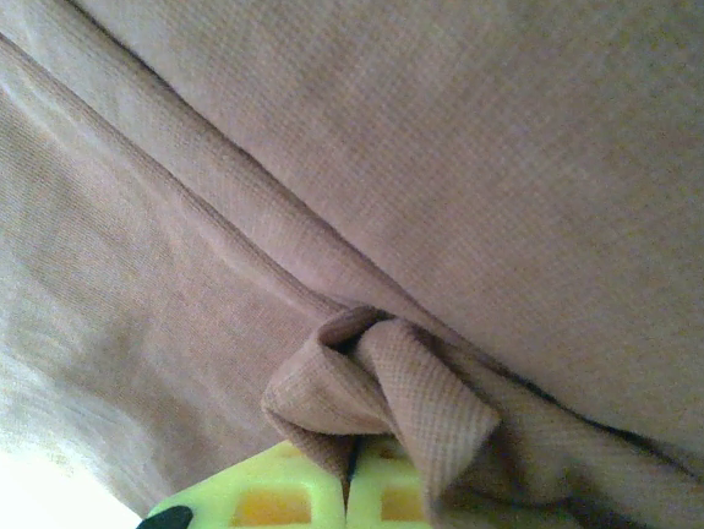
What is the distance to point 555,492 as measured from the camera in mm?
64

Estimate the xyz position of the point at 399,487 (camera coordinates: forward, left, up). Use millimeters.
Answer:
(71, -7, -33)

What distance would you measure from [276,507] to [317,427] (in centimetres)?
1.3

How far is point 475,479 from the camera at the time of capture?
0.065 meters

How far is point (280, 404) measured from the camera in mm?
76

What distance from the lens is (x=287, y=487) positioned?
0.231ft

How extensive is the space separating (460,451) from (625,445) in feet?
0.076

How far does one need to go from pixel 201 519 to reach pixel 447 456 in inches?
1.27

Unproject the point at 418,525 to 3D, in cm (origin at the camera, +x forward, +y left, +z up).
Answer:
(6.3, -0.9, -3.5)

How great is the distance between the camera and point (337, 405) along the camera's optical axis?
2.76 inches

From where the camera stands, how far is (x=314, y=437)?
77 millimetres

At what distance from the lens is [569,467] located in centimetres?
6.3

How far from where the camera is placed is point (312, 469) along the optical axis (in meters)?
0.074
